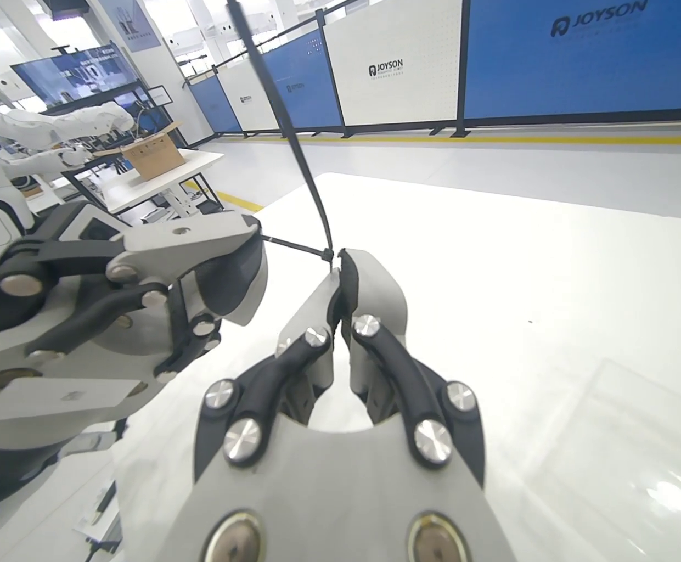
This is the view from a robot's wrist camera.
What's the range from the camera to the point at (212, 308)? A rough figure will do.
0.11 m, roughly.
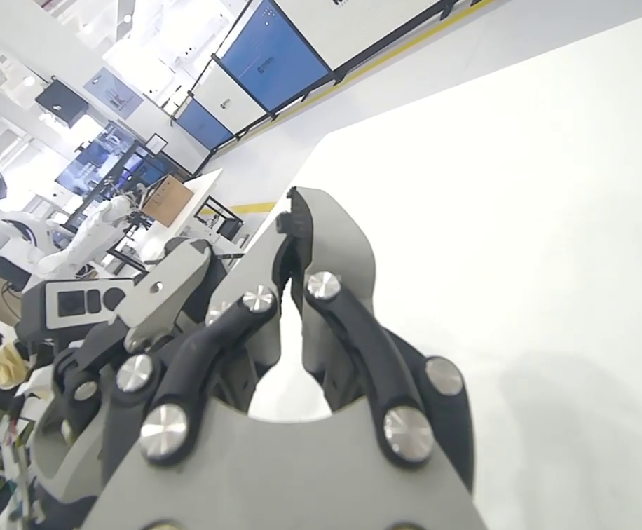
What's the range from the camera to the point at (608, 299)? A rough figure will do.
0.21 m, roughly.
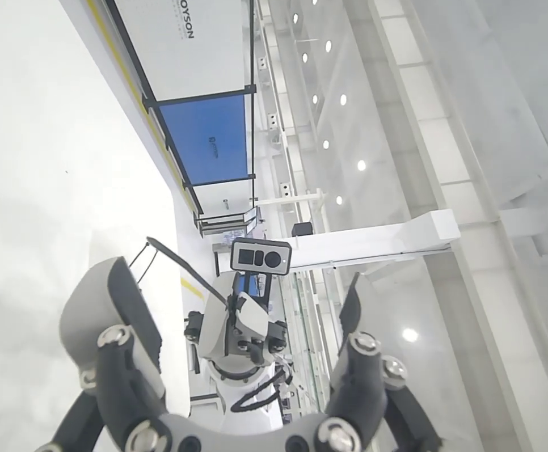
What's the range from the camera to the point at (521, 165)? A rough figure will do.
2.77 m, roughly.
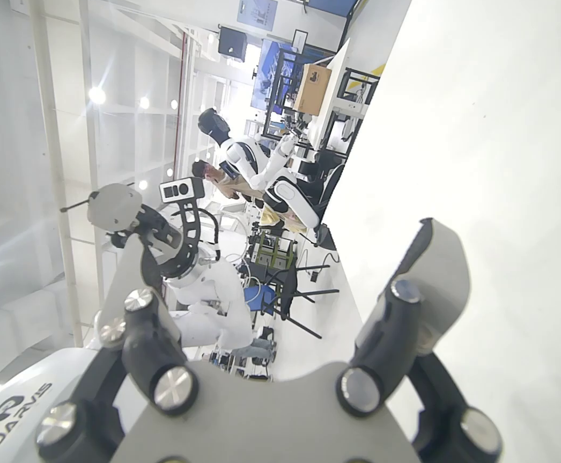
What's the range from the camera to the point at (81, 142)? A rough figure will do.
3.54 m, roughly.
